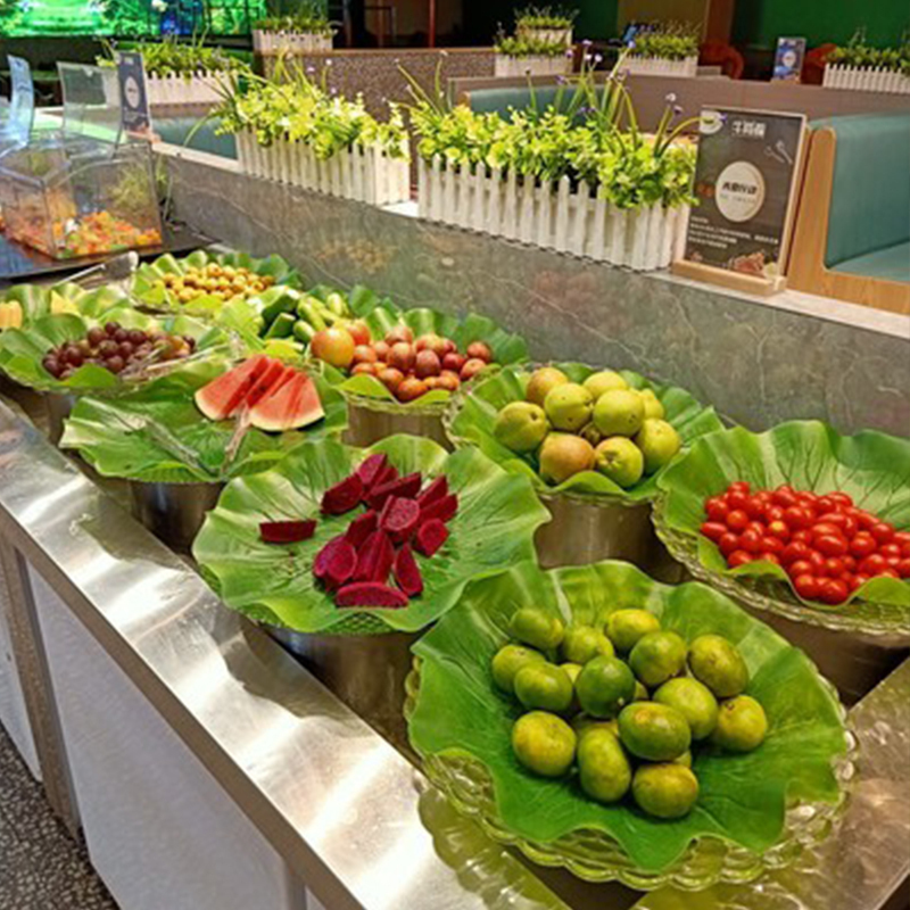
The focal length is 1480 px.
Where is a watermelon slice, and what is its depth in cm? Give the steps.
Location: (289, 406)
Opposite edges: (251, 423), (317, 393)
Size in pixels = sqrt((317 - 251)^2 + (423 - 393)^2) = 72 px
Physical size: about 9.5 cm
Depth = focal length * physical size / size in pixels = 1480 * 9.5 / 72 = 195.3 cm
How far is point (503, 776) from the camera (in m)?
1.36
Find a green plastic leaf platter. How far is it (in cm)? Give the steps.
Location: (623, 835)
Opposite edges: (408, 681), (845, 797)
Size in pixels = sqrt((845 - 408)^2 + (797 - 681)^2) = 452 px
Physical size: about 42.0 cm
Depth = focal length * physical size / size in pixels = 1480 * 42.0 / 452 = 137.5 cm
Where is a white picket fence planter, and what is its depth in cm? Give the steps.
Location: (552, 216)
Opposite edges: (418, 187), (681, 243)
Size in pixels = sqrt((681 - 418)^2 + (243 - 187)^2) = 269 px
Physical size: about 39.2 cm
Depth = focal length * physical size / size in pixels = 1480 * 39.2 / 269 = 215.7 cm
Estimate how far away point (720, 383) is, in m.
1.98
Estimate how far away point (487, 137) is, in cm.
225.3
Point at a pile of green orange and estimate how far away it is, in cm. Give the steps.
Location: (626, 705)
Opposite edges: (491, 671), (762, 737)
Size in pixels = sqrt((762 - 491)^2 + (737 - 671)^2) = 279 px
Physical size: about 26.3 cm
Depth = focal length * physical size / size in pixels = 1480 * 26.3 / 279 = 139.5 cm
